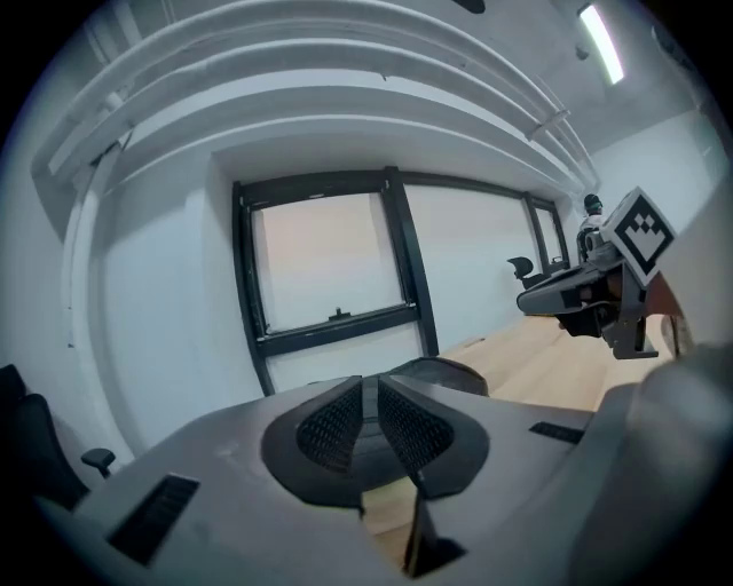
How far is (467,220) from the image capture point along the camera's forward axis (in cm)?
112.3

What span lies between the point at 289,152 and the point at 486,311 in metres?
1.52

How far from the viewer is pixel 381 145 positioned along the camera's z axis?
0.73m

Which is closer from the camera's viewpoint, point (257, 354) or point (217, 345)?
point (217, 345)

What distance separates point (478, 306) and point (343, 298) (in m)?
0.91

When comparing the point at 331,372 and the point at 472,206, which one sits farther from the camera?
the point at 472,206

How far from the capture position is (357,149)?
2.375ft

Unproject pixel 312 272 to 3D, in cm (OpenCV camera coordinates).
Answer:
(-29.6, -10.0, 86.8)

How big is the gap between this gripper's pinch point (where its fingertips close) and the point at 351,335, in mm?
777

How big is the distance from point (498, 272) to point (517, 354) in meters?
0.94

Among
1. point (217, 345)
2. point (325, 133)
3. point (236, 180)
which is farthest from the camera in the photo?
point (236, 180)

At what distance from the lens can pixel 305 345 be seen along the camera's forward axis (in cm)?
79.7

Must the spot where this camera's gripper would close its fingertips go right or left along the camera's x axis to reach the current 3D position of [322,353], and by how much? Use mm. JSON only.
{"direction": "left", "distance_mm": 247}

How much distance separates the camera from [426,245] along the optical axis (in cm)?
101.0

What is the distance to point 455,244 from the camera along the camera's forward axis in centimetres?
107.0

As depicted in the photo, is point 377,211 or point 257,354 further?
point 377,211

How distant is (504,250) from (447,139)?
990 millimetres

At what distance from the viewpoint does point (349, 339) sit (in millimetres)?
880

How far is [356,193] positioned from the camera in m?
0.92

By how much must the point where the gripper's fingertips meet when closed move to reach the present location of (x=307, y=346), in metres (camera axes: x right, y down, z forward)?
(-0.311, 0.212, 0.691)

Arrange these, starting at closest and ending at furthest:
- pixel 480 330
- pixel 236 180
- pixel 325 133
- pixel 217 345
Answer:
pixel 217 345, pixel 325 133, pixel 236 180, pixel 480 330

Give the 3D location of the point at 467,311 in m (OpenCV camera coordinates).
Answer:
(0.654, 0.131, 1.056)

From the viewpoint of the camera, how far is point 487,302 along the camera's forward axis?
1.11 meters

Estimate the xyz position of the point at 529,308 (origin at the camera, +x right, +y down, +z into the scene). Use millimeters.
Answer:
(194, 20, 165)

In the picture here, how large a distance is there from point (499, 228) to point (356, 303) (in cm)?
136.0

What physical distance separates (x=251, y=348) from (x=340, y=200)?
2.925 ft

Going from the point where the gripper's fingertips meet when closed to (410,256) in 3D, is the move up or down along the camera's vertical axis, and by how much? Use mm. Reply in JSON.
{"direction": "up", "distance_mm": 244}
